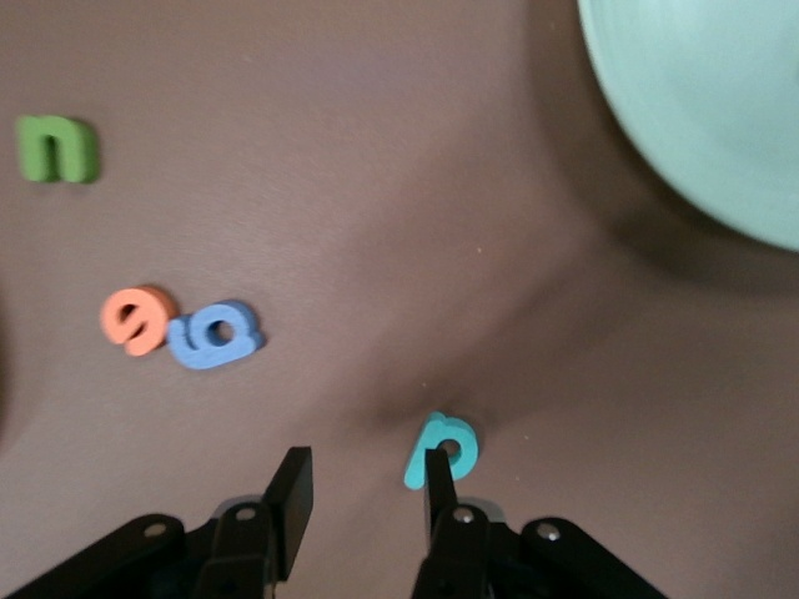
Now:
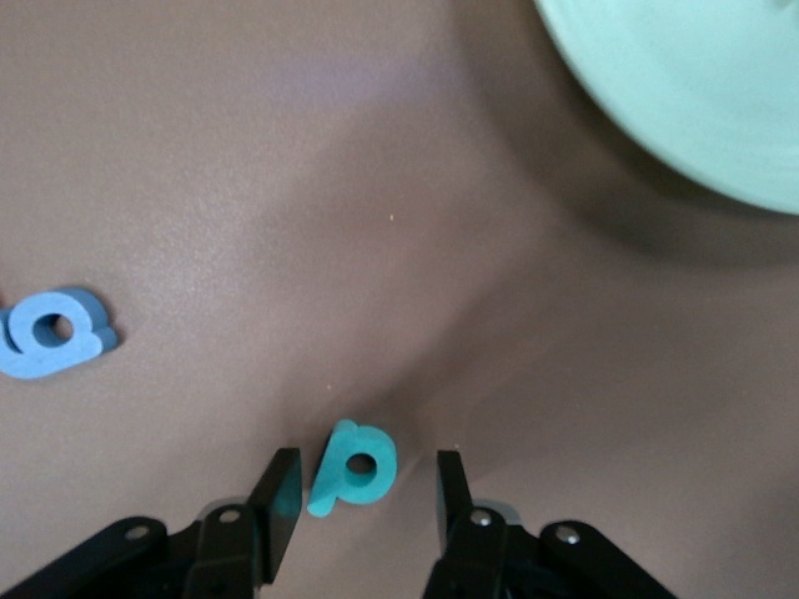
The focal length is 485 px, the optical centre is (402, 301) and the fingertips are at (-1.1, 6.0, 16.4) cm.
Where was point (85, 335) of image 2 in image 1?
[242, 337]
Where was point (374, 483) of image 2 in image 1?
[459, 464]
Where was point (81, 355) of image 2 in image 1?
[238, 352]
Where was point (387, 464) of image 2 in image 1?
[470, 449]
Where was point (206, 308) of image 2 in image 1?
[325, 317]
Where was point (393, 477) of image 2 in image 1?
[475, 459]
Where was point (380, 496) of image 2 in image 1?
[464, 474]
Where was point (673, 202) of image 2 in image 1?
[692, 229]
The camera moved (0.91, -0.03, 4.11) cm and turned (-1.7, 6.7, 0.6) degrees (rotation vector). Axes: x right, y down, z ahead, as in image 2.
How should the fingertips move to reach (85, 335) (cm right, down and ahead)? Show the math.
In image 1: (242, 337)
Lens distortion: small
Without the rotation = (242, 337) rotated by (1.7, -6.7, -0.6) degrees = (177, 326)
Shift in x = 177 - 85 = 92 px
Pixels from centre = 177 - 402 = -225 px
Depth = (focal length * move right - pixels from centre * move ahead) / shift = (485 * 0.91 - (-225) * 4.11) / 92 = (441.35 - (-924.75)) / 92 = 1366.1 / 92 = 14.8 cm
Right of the camera ≈ -9.8 cm
Down from the camera ≈ 1.0 cm
Offset = (right, down, depth) - fingertips = (-9.8, 1.0, 14.8) - (-1.1, 6.0, 16.4) = (-8.7, -5.0, -1.6) cm
Between the fingers? no
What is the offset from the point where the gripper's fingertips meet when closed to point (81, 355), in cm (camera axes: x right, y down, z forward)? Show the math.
In image 1: (238, 352)
Lens distortion: small
Without the rotation = (238, 352) rotated by (1.7, -6.7, -0.6) degrees = (173, 342)
Shift in x = 173 - 81 = 92 px
Pixels from centre = 173 - 402 = -229 px
Depth = (focal length * move right - pixels from centre * move ahead) / shift = (485 * 0.91 - (-229) * 4.11) / 92 = (441.35 - (-941.19)) / 92 = 1382.54 / 92 = 15.0 cm
Right of the camera ≈ -10.1 cm
Down from the camera ≈ 1.7 cm
Offset = (right, down, depth) - fingertips = (-10.1, 1.7, 15.0) - (-1.1, 6.0, 16.4) = (-9.0, -4.3, -1.4) cm
Between the fingers? no
